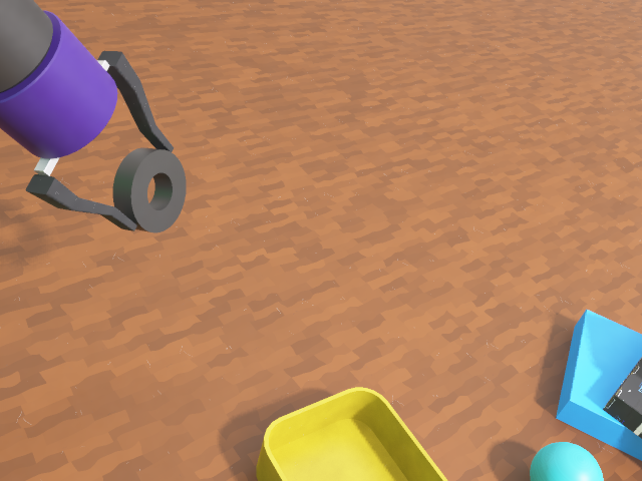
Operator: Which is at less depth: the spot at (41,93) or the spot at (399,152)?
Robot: The spot at (41,93).
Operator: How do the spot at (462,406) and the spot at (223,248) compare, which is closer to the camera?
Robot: The spot at (462,406).
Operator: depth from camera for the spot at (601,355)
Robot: 29.7 inches.
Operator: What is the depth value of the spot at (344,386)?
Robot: 27.0 inches.
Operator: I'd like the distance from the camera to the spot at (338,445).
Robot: 24.6 inches.
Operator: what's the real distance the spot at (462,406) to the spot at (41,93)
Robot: 20.8 inches.
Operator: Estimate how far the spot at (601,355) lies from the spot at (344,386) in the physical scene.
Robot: 12.5 inches.
